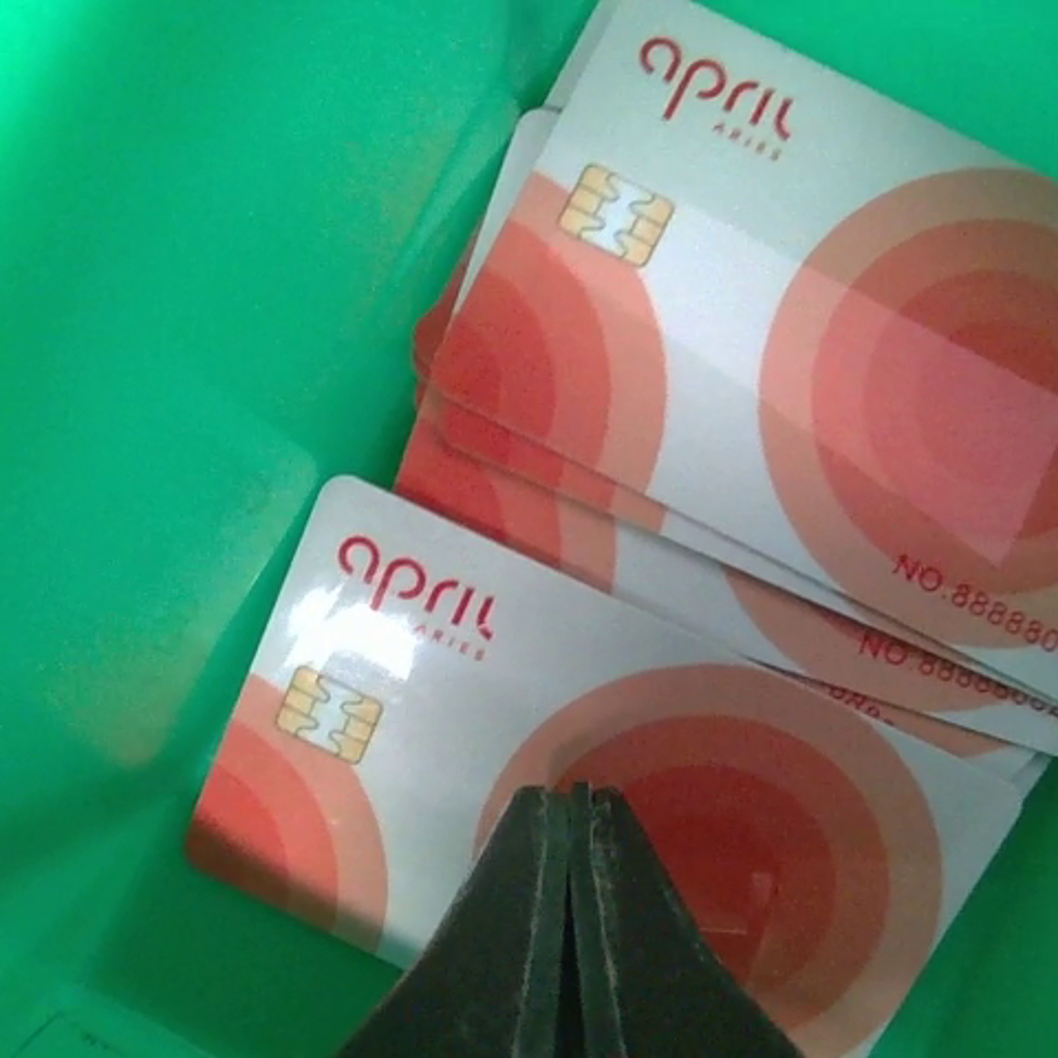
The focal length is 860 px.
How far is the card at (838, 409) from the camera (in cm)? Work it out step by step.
Real span ≈ 5.3 cm
Edge pixels: (766, 554), (971, 144)
Apparent span = √((971 - 766)² + (554 - 144)²) = 458 px
Depth = focal length × real span / apparent span = 860 × 5.3 / 458 = 10.0 cm
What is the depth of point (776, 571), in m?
0.100
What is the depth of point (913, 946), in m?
0.104
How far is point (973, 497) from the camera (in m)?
0.098
